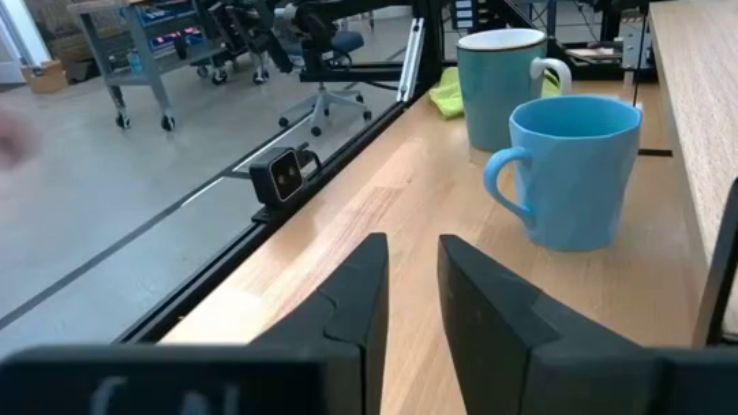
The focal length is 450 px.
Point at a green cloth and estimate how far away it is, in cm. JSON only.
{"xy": [445, 94], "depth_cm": 67.0}
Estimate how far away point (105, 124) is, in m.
4.021
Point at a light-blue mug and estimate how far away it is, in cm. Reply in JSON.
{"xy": [564, 159], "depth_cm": 29.5}
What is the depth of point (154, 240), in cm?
211.9
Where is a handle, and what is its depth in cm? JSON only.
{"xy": [514, 153], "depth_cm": 31.5}
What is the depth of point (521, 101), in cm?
46.9
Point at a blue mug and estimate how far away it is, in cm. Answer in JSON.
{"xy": [502, 62], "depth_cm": 44.5}
